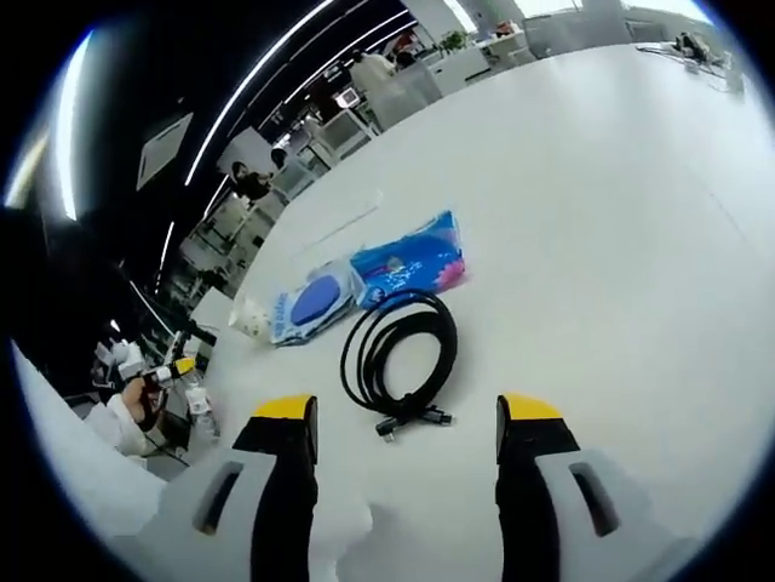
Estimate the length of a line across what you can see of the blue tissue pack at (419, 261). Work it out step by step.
Physical span ≈ 12.5 cm
Edge pixels: (358, 290), (458, 244)
Span in pixels = sqrt((458 - 358)^2 + (290 - 244)^2) = 110 px
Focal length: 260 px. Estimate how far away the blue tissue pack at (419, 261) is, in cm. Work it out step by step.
Distance = focal length * physical span / span in pixels = 260 * 12.5 / 110 = 29.5 cm
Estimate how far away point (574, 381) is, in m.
0.132
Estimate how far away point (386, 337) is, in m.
0.252
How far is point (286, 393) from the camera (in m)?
0.308
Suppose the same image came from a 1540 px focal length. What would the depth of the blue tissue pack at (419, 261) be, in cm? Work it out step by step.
Distance = focal length * physical span / span in pixels = 1540 * 12.5 / 110 = 175.0 cm
